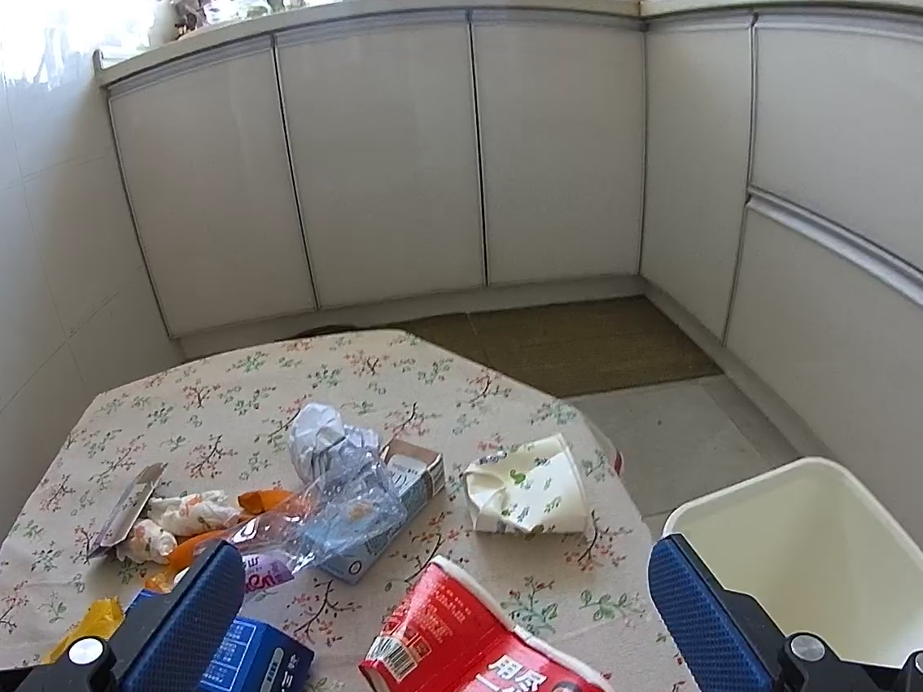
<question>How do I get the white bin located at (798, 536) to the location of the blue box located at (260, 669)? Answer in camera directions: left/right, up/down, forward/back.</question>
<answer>18.1 inches left, 0.8 inches down, 6.1 inches back</answer>
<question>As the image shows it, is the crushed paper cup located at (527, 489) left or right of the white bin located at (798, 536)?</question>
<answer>left</answer>
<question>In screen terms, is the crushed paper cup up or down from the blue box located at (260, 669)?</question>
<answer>up</answer>
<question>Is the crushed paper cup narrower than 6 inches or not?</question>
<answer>yes</answer>
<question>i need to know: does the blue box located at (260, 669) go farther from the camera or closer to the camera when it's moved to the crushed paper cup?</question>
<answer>farther</answer>
